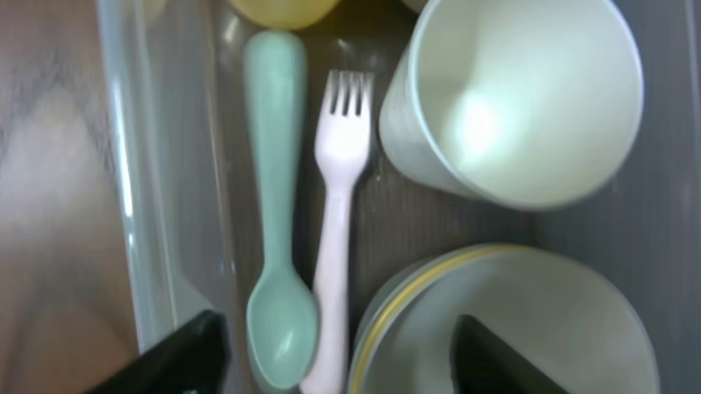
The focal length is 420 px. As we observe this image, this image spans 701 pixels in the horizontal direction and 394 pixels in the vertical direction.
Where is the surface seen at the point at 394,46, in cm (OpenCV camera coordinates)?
(2.2, -7.6, 21.0)

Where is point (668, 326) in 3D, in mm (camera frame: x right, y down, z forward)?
(184, 75, 246)

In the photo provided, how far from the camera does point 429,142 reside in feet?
0.384

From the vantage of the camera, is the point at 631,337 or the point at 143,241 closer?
the point at 631,337

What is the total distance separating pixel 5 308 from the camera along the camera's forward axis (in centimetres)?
18.2

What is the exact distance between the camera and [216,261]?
0.198 m

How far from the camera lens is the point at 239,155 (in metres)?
0.199

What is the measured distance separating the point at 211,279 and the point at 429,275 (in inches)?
4.21

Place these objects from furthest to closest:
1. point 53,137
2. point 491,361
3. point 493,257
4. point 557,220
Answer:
1. point 557,220
2. point 53,137
3. point 493,257
4. point 491,361

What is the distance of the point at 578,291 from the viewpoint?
6.21 inches

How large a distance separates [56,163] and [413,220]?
0.173m

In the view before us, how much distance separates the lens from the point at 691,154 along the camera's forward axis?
9.66 inches

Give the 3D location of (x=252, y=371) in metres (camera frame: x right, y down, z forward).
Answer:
(-0.048, 0.086, 0.202)

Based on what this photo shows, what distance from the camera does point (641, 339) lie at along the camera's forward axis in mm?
157

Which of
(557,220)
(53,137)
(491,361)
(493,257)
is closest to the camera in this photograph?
(491,361)

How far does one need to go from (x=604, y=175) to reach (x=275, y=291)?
0.445 ft

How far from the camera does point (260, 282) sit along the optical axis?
0.192 m

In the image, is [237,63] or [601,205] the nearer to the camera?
[237,63]

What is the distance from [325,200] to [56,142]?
0.418 feet

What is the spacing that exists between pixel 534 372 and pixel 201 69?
18.6cm

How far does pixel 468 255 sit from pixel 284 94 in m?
0.102

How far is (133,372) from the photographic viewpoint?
6.3cm
